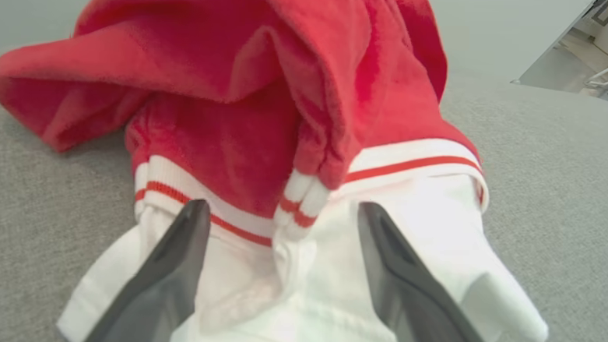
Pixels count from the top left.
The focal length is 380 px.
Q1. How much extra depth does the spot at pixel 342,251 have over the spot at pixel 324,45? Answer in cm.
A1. 4.3 centimeters

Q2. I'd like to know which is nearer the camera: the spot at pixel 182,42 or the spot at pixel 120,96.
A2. the spot at pixel 182,42

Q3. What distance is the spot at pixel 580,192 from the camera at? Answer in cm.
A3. 32.5 centimeters

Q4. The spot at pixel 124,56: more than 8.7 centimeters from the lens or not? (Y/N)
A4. Y

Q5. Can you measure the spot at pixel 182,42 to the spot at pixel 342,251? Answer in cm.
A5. 8.3 centimeters

